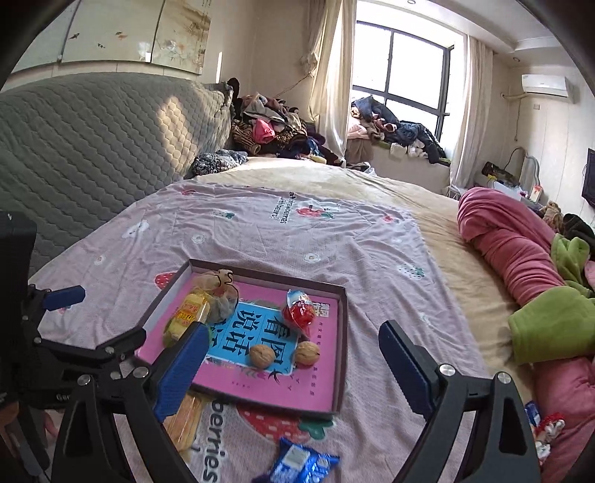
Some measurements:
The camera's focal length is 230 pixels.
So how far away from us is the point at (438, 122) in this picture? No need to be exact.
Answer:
241 centimetres, roughly.
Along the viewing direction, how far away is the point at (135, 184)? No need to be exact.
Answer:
Roughly 73 centimetres from the viewpoint.
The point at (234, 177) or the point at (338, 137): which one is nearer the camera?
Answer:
It looks like the point at (234, 177) is nearer.
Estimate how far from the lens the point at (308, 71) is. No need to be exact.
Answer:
It's about 182 centimetres away.
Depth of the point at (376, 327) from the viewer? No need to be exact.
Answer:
The point at (376, 327) sits about 36 centimetres away.
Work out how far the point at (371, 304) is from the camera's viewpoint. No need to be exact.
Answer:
Approximately 40 centimetres.
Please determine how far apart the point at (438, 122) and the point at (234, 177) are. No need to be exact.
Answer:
I'd say 323 centimetres.
